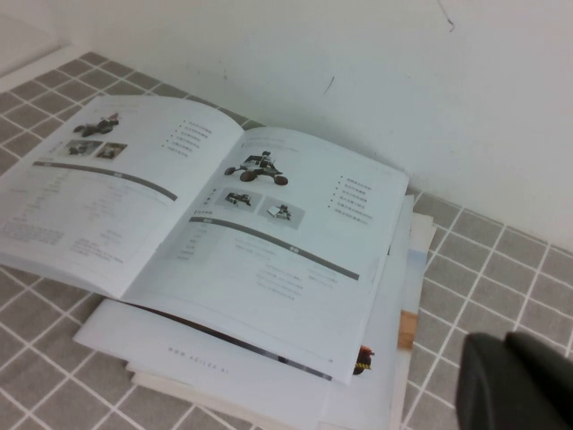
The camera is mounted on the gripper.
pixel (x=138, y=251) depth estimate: 51.0 cm
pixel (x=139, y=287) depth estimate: 48.5 cm
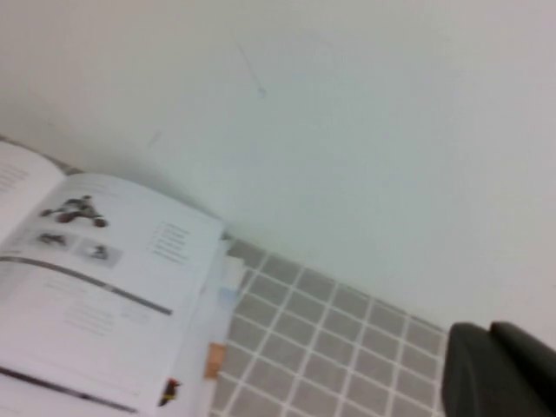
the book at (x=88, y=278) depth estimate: 51.6 cm
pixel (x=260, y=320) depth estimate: 57.7 cm
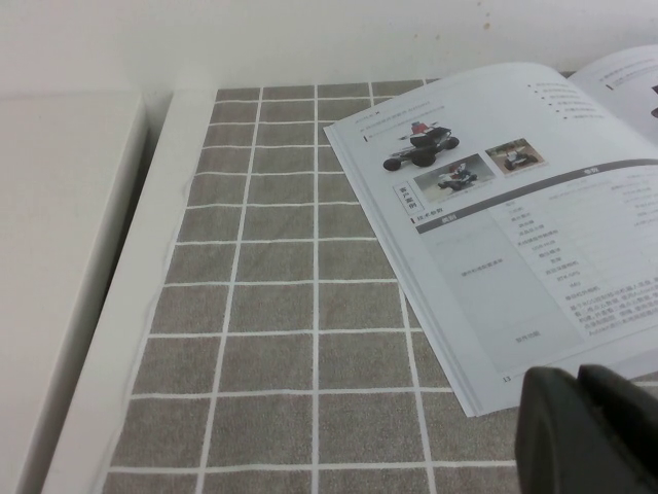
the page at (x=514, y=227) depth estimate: 36.3 cm
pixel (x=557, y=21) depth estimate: 53.9 cm
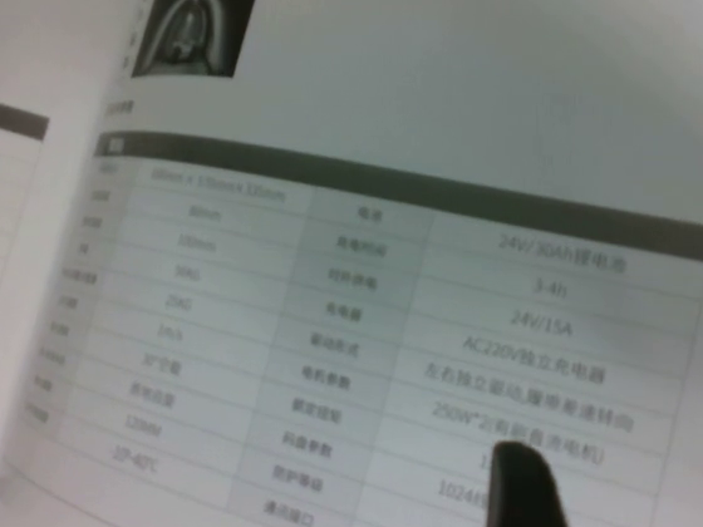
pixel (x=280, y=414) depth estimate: 18.9 cm
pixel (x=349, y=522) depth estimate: 17.8 cm
